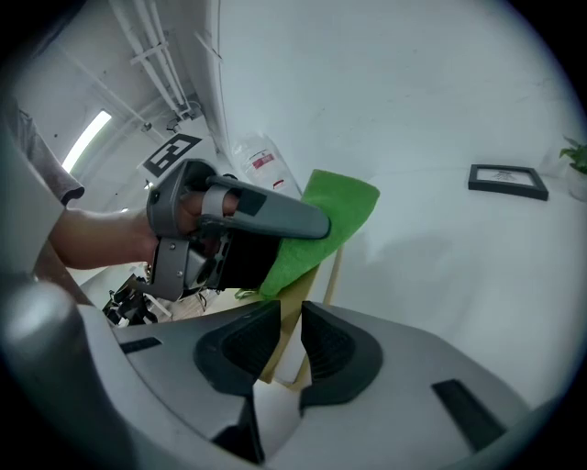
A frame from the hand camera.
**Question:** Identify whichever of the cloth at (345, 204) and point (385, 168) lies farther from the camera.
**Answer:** Point (385, 168).

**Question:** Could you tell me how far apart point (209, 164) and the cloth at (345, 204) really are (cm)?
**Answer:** 12.1 cm.

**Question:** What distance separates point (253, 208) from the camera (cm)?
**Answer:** 9.8 cm.

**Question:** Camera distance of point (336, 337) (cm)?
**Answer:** 6.4 cm.

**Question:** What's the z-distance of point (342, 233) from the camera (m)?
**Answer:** 0.119 m.

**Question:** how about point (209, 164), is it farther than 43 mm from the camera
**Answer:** Yes.

